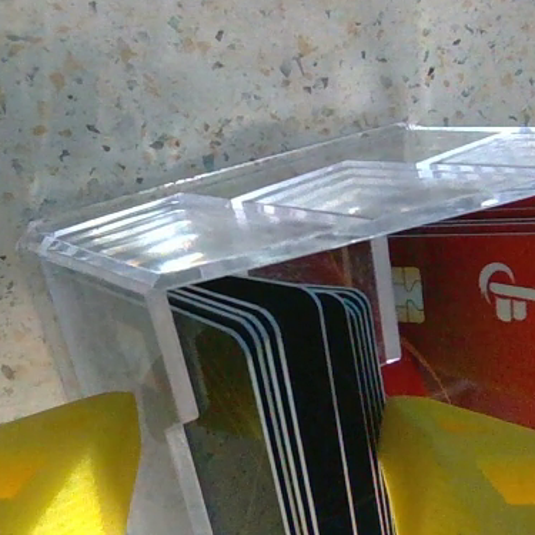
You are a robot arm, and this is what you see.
Input: For the fingers to point straight at the black cards at (296, 418), how much horizontal and vertical travel is needed?
Output: Right: 0.5cm; up: 1.3cm.
Input: Need depth of the black cards at (296, 418) from the camera.
Output: 7.6cm.
